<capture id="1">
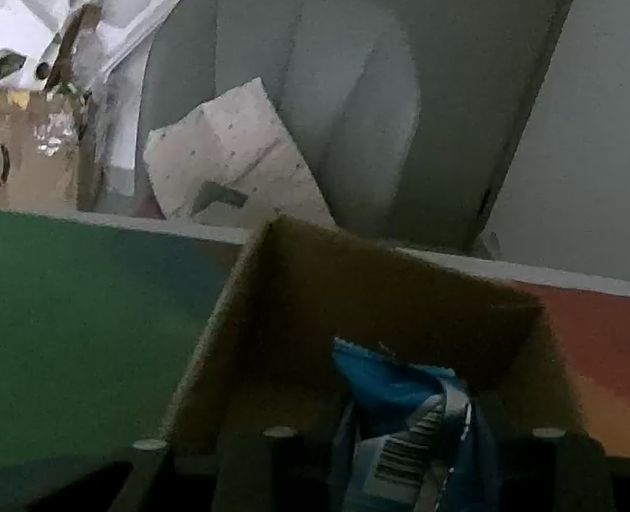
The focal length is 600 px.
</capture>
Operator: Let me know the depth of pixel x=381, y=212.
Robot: around 100.7 cm
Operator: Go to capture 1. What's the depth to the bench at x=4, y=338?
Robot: around 32.5 cm
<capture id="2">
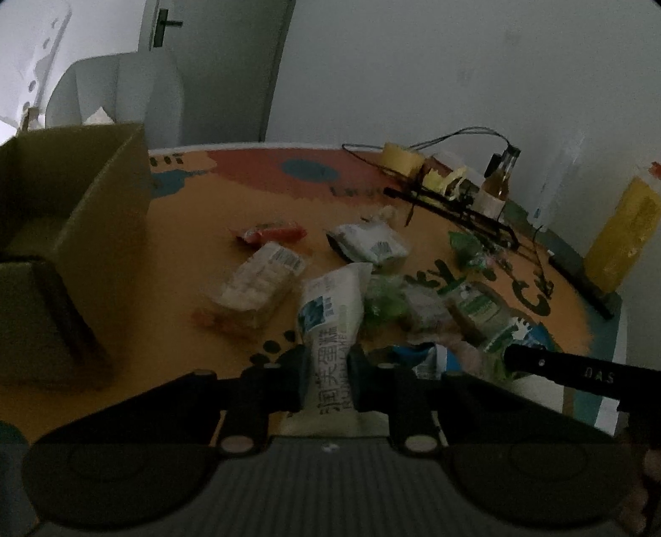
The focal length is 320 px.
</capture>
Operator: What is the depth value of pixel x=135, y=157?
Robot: around 20.4 cm
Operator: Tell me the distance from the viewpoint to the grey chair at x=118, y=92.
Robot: around 70.8 cm
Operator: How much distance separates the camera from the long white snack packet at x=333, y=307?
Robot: around 16.3 cm
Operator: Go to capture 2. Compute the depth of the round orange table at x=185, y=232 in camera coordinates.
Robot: around 27.8 cm
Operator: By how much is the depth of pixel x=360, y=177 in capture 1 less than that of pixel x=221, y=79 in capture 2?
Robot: 53.4 cm
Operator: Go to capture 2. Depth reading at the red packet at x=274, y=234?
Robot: around 27.7 cm
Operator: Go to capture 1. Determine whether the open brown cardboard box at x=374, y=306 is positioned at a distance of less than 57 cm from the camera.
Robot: yes
